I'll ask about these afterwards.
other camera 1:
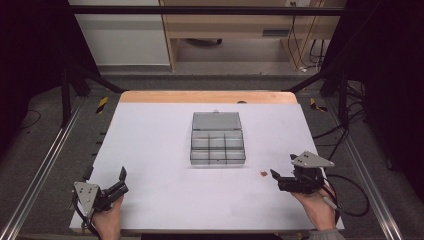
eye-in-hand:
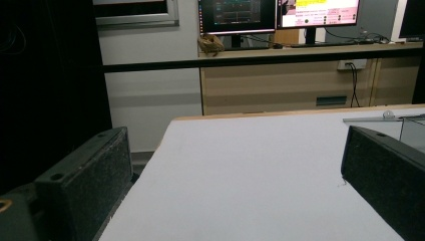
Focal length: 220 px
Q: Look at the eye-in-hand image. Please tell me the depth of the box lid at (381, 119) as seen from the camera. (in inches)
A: The camera is 15.4 in from the box lid at (381, 119).
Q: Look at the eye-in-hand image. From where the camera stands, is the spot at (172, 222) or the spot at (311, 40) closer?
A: The closer one is the spot at (172, 222).
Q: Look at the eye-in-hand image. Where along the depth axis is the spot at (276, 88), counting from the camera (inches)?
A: I'd estimate 55.1 in.
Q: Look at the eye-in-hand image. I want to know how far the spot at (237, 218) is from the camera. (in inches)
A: Roughly 7.3 in from the viewpoint.
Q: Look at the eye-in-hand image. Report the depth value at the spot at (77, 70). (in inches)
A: That's 41.2 in.
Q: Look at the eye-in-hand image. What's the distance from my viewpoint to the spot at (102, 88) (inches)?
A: About 44.7 in from the camera.
